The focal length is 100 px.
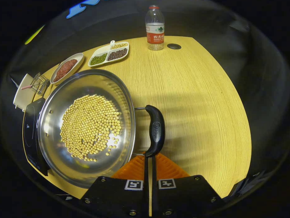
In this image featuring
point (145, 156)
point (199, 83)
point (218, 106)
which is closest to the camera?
point (145, 156)

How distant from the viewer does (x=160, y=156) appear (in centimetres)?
12.0

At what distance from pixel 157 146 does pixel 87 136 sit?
16.1 centimetres

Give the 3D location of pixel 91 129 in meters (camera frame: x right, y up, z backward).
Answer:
(-0.119, -0.051, -0.197)

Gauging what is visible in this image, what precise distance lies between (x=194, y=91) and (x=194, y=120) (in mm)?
82

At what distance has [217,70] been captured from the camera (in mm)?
240

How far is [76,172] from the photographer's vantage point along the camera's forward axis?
13.6 cm

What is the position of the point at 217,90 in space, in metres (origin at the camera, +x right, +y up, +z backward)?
(0.188, 0.057, -0.210)

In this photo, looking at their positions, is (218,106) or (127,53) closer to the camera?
(218,106)

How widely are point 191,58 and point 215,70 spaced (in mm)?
93

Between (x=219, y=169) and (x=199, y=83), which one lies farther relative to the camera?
(x=199, y=83)

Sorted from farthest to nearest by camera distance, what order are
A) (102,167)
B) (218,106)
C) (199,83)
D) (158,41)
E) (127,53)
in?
(127,53) > (158,41) > (199,83) > (218,106) > (102,167)

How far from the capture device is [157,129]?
128 mm

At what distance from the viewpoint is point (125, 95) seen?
6.10 inches

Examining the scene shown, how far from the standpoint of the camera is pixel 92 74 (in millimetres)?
192

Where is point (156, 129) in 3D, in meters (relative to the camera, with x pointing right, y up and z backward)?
(0.015, -0.031, -0.129)

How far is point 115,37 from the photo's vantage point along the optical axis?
1.193 feet

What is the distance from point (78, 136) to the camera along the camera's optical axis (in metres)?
0.19

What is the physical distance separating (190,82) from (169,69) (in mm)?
71

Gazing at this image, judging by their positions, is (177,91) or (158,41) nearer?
(177,91)

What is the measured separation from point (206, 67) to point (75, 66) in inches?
18.48

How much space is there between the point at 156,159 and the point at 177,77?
220mm

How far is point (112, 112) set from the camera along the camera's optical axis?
20.6 cm
